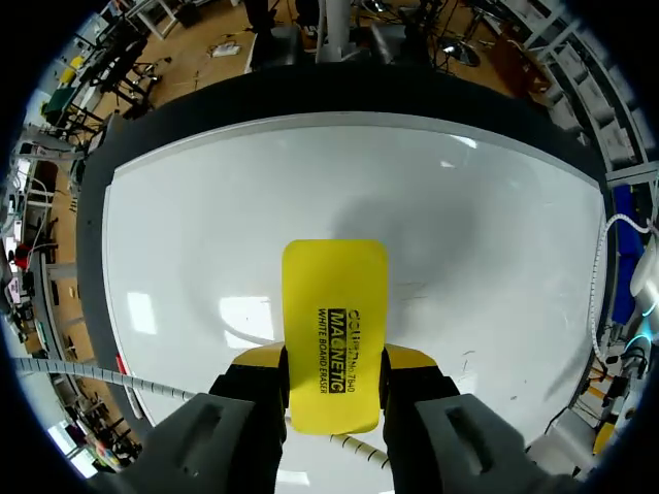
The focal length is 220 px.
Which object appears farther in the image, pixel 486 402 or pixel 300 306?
pixel 486 402

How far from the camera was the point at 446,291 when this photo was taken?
16.4cm

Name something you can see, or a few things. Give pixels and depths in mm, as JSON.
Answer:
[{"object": "yellow eraser", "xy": [335, 310], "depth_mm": 87}, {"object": "whiteboard", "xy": [205, 257], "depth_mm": 172}]

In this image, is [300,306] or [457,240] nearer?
[300,306]

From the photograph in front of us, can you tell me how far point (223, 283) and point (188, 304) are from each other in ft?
0.166

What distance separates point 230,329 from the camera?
0.171 meters

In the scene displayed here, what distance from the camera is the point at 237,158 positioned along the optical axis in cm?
17.1

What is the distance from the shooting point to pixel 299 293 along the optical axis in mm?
89

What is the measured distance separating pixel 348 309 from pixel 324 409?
53mm

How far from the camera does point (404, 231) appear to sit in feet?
0.541

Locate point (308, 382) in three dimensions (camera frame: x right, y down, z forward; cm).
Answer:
(-1.0, 6.0, 8.4)

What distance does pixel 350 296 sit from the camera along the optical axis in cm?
8.8

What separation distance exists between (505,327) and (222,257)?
0.943 ft

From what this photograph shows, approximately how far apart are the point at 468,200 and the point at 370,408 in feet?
0.583

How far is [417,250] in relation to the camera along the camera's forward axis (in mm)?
165

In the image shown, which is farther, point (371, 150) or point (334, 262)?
point (371, 150)

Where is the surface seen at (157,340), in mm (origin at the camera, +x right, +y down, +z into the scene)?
(-200, 106, 175)

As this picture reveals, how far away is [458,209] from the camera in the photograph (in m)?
0.163
